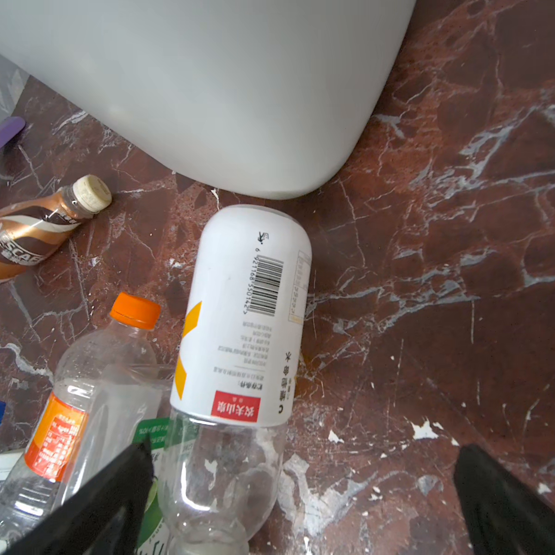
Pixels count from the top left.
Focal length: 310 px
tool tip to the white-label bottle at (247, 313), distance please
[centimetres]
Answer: 7.4 cm
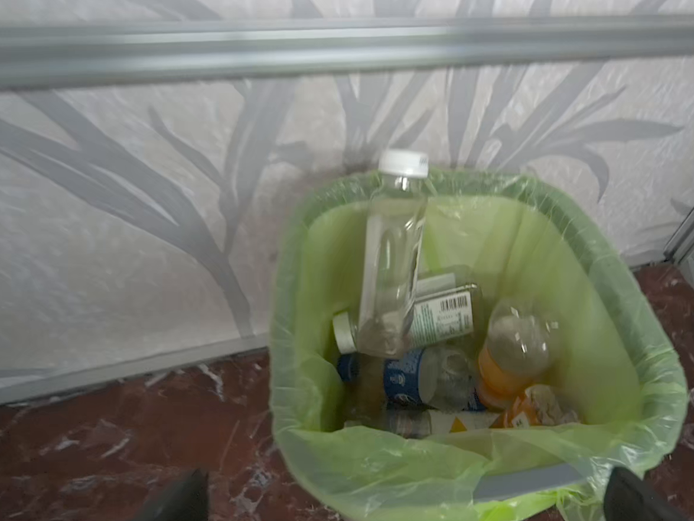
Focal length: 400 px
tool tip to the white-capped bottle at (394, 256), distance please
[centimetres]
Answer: 29.2 cm
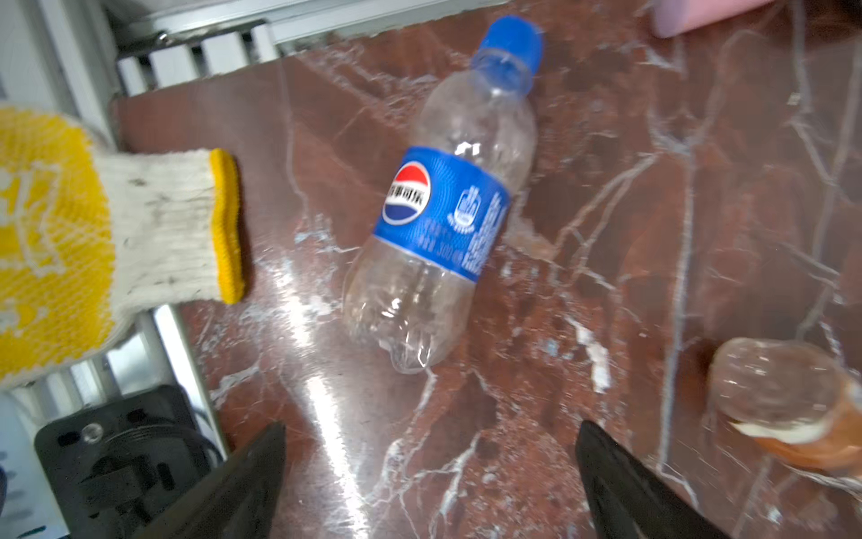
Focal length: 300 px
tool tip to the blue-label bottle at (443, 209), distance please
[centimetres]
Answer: 9.2 cm
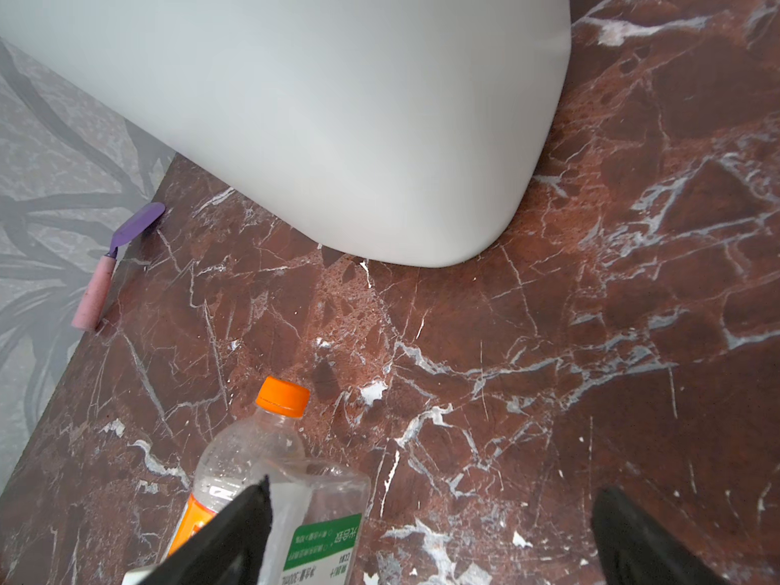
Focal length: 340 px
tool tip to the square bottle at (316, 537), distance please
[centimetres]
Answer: 10.7 cm
